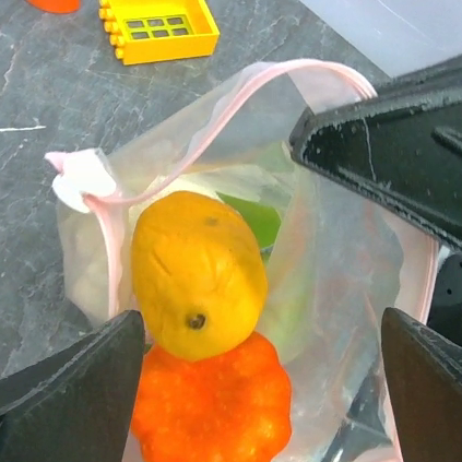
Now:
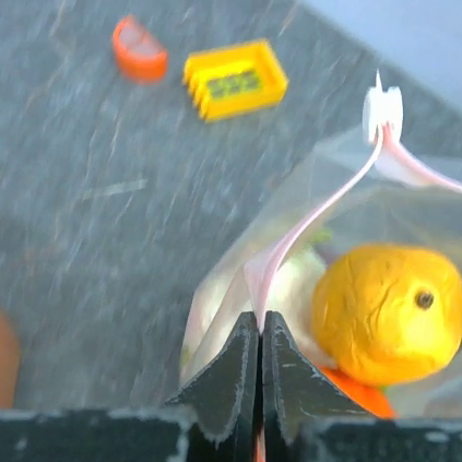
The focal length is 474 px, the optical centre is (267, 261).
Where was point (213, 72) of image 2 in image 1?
[134, 12]
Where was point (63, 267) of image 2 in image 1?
out of view
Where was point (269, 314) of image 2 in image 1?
moved
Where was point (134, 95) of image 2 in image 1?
[39, 26]
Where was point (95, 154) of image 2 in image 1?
out of view
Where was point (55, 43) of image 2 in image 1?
out of view
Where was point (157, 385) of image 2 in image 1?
[39, 362]
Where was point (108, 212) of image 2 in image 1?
out of view
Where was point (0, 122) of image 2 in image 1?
out of view
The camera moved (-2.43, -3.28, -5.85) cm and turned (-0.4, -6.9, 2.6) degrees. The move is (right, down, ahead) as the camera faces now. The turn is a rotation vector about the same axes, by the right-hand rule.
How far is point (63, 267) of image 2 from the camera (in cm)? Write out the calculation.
Same point in image 1: out of view, so can't triangulate
Depth by eye: about 44.4 cm
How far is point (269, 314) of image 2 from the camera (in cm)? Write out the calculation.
Same point in image 1: it moved, so can't triangulate
Depth by eye: about 13.6 cm
